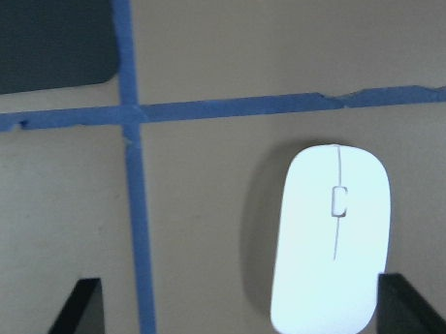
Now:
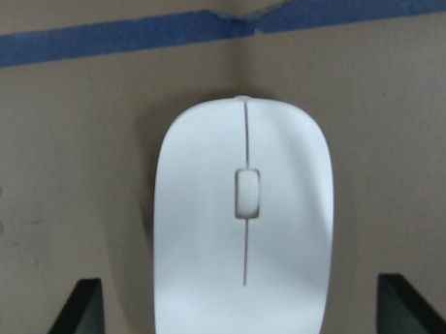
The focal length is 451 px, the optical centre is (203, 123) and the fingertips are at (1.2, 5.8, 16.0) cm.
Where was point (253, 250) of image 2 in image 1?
[341, 237]
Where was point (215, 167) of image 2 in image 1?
[320, 184]
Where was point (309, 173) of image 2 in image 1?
[376, 193]
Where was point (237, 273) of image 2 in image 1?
[329, 251]
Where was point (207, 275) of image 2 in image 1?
[310, 254]
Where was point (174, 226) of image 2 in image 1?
[293, 220]
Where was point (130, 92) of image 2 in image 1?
[267, 138]
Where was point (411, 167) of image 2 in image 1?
[438, 196]
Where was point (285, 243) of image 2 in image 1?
[361, 235]
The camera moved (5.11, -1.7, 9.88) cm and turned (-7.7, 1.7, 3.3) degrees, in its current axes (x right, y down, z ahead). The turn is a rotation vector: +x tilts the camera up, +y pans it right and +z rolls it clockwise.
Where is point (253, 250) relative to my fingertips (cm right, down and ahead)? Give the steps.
Same point in image 1: (341, 237)
Lens distortion: small
Without the rotation = (341, 237) rotated by (7.7, -1.7, -3.3) degrees = (328, 166)
Shift in y = 166 - 250 = -84 px
Pixels from centre = 166 - 123 = 43 px
Depth = (focal length · move down - pixels from centre · move ahead) / shift = (451 · (-1.7) - 43 · 9.88) / (-84) = (-766.7 - 424.84) / (-84) = -1191.54 / (-84) = 14.2 cm
Right of the camera = (x - centre x) · depth / focal length = (253 - 203) · 14.2 / 451 = 1.6 cm
Down from the camera = (y - centre y) · depth / focal length = (250 - 123) · 14.2 / 451 = 4.0 cm
Offset = (right, down, depth) - fingertips = (1.6, 4.0, 14.2) - (1.2, 5.8, 16.0) = (0.4, -1.8, -1.8) cm
Is that point where the fingertips would close? no
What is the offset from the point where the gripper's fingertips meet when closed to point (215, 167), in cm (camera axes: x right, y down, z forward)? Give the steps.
Same point in image 1: (320, 184)
Lens distortion: small
Without the rotation = (320, 184) rotated by (7.7, -1.7, -3.3) degrees = (306, 117)
Shift in x = 306 - 215 = 91 px
Pixels from centre = 306 - 203 = 103 px
Depth = (focal length · move right - pixels from centre · move ahead) / shift = (451 · 5.11 - 103 · 9.88) / 91 = (2304.61 - 1017.64) / 91 = 1286.97 / 91 = 14.1 cm
Right of the camera = (x - centre x) · depth / focal length = (215 - 203) · 14.1 / 451 = 0.4 cm
Down from the camera = (y - centre y) · depth / focal length = (167 - 123) · 14.1 / 451 = 1.4 cm
Offset = (right, down, depth) - fingertips = (0.4, 1.4, 14.1) - (1.2, 5.8, 16.0) = (-0.8, -4.4, -1.9) cm
Is that point where the fingertips would close? no
